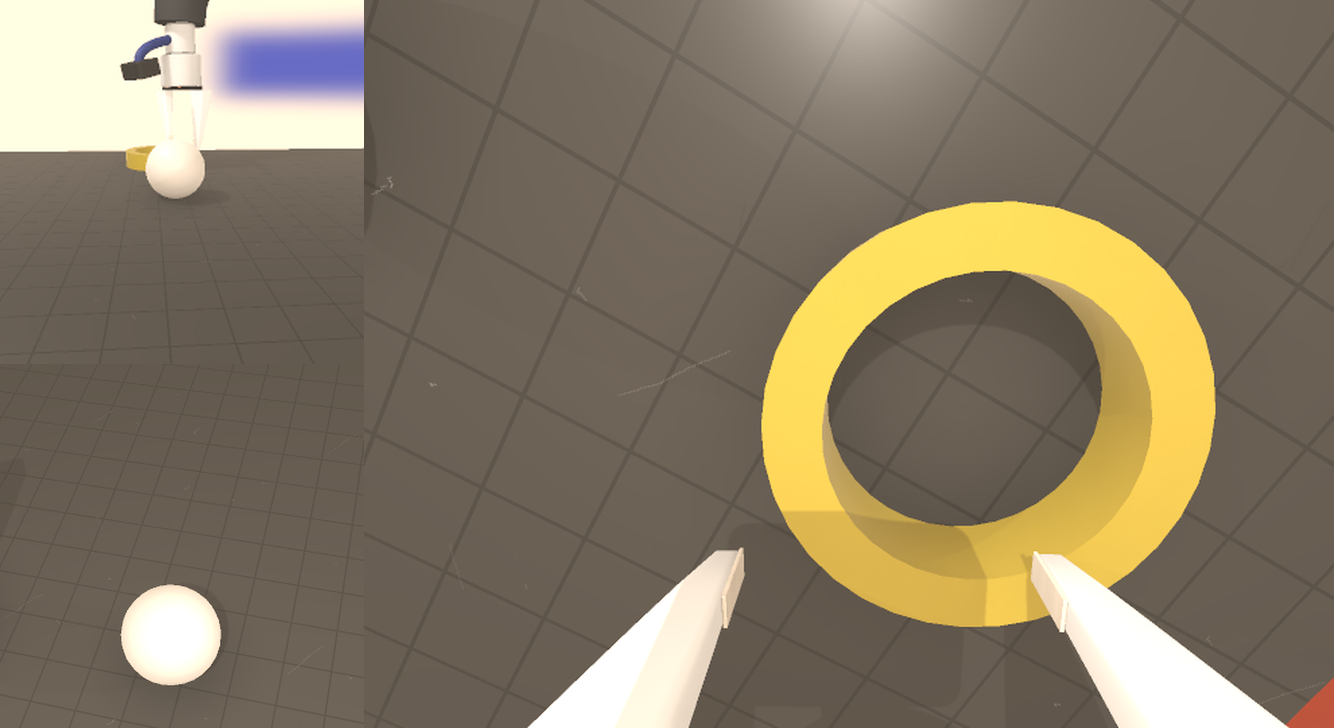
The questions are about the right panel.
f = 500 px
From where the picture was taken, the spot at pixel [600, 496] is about 15 centimetres away.
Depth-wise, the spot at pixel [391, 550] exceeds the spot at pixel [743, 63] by 3 centimetres.
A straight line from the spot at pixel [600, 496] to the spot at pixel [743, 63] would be 12 centimetres long.
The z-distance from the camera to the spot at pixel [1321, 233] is 13 centimetres.
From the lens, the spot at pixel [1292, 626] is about 15 centimetres away.
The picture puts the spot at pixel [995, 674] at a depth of 16 centimetres.
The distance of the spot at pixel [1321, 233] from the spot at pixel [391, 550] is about 28 centimetres.
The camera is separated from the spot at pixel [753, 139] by 12 centimetres.
